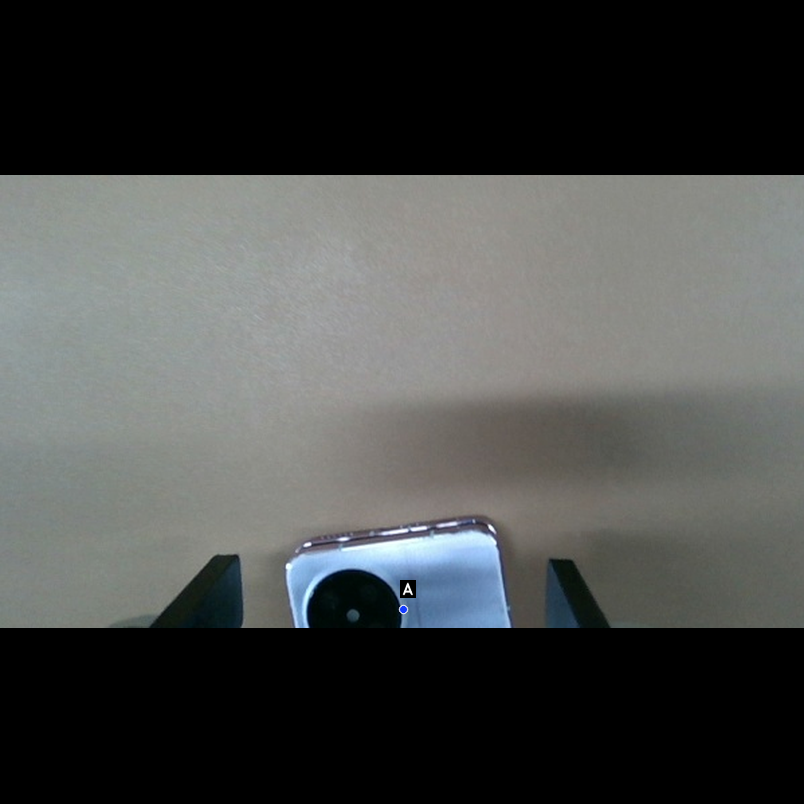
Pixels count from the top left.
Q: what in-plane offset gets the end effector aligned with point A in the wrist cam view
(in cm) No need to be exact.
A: right 0 cm; down 2 cm
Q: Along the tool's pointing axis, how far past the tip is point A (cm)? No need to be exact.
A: 1 cm
